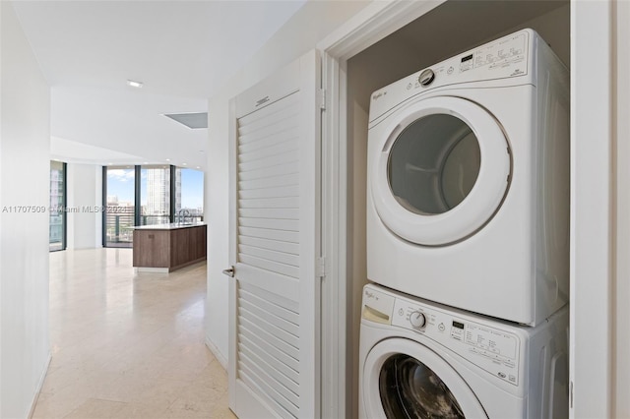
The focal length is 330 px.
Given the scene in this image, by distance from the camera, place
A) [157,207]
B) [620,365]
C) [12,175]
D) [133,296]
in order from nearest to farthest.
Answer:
[620,365], [12,175], [133,296], [157,207]

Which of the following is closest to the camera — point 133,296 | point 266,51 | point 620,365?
point 620,365

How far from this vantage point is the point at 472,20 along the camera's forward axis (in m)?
1.69

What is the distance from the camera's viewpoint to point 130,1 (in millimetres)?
1684

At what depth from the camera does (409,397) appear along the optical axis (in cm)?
133

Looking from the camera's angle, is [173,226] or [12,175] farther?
[173,226]

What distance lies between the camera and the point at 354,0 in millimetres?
1370

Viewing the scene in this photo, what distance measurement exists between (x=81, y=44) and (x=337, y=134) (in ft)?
6.03

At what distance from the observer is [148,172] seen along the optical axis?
9727 millimetres

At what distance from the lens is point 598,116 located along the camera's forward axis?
0.64m

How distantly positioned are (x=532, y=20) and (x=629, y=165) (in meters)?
1.43

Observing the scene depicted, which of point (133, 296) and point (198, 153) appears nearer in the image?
point (133, 296)

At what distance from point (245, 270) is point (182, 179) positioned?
9.03m

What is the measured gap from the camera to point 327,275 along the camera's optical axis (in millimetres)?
1512

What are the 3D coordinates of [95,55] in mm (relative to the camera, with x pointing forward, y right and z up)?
(2273, -1501, 1056)

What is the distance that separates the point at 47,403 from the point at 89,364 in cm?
52

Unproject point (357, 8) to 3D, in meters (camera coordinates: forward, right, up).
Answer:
(1.36, 0.18, 0.82)

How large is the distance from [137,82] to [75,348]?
7.86 ft

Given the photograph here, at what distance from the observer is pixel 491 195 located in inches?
38.7

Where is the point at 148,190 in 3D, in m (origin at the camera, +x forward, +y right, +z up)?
(9.78, -4.92, 0.57)

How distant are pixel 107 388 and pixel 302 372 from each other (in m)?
1.69

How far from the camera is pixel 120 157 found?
28.2 ft
